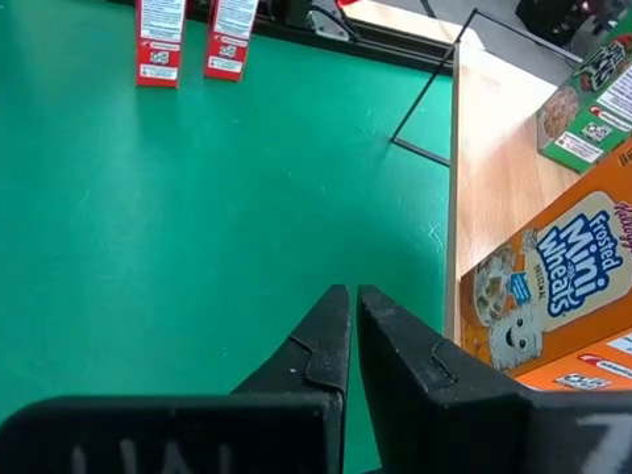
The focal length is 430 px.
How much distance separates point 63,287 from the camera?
31.8 cm

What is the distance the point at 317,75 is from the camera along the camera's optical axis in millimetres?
570

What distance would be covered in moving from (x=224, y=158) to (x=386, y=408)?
391mm

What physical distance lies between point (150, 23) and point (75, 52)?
114mm

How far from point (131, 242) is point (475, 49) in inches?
14.97

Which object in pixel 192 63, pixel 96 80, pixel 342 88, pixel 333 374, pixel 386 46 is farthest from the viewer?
pixel 386 46

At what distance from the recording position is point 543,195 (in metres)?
0.327

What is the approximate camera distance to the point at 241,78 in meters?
0.515

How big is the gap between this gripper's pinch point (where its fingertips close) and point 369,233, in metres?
0.341

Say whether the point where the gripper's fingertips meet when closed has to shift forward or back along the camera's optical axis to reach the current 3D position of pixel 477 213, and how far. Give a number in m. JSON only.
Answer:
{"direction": "forward", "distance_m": 0.180}

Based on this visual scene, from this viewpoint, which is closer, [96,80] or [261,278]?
[261,278]

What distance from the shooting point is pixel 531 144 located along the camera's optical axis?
36.4 centimetres

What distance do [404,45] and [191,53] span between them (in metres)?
0.339

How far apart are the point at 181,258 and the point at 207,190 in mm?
79

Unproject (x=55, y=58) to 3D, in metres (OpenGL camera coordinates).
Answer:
(-0.268, 0.184, -0.437)

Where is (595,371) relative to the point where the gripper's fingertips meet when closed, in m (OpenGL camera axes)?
(0.096, -0.034, -0.053)

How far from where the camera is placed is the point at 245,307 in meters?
0.356

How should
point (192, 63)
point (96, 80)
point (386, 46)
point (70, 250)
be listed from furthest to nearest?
point (386, 46) → point (192, 63) → point (96, 80) → point (70, 250)

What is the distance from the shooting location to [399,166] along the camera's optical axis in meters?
0.522

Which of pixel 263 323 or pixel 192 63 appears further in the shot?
pixel 192 63

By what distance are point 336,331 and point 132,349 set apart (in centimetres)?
27.7

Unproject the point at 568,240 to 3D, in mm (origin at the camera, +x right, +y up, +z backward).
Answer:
(106, -1, -177)

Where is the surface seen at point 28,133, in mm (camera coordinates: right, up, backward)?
(-256, 92, -379)

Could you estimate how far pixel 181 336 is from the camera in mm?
326

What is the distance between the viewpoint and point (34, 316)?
11.85 inches

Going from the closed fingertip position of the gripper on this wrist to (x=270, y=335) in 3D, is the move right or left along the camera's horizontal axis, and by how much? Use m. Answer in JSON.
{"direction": "left", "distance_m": 0.048}

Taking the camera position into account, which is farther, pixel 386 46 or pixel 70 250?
pixel 386 46
